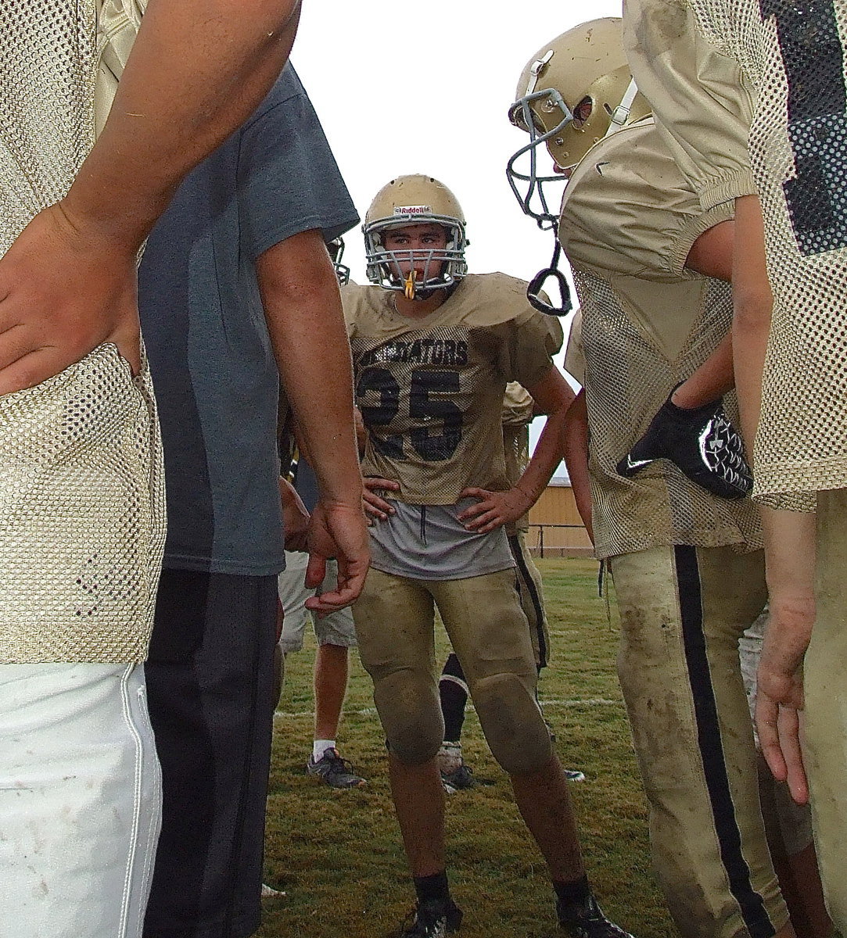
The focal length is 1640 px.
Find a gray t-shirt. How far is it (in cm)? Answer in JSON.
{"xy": [229, 328], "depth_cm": 208.4}
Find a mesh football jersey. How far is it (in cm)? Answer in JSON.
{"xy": [641, 338], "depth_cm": 253.7}
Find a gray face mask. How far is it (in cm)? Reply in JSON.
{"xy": [425, 258], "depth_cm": 325.7}
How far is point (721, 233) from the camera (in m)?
2.13
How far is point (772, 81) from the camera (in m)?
1.69
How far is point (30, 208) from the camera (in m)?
1.60
